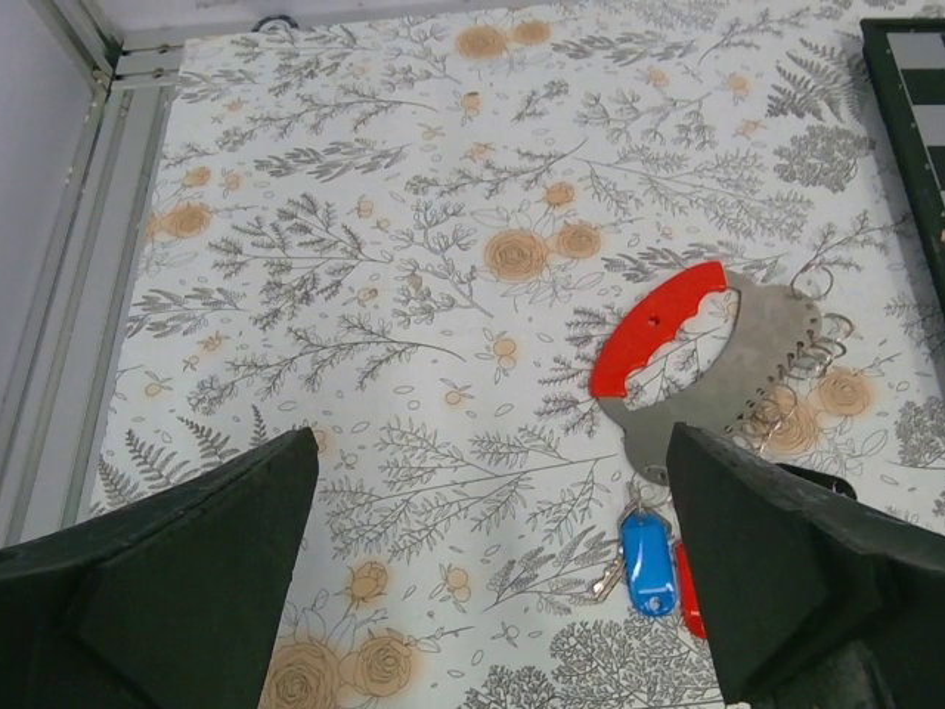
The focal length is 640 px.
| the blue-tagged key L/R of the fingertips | right |
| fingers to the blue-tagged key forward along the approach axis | 5.7 cm |
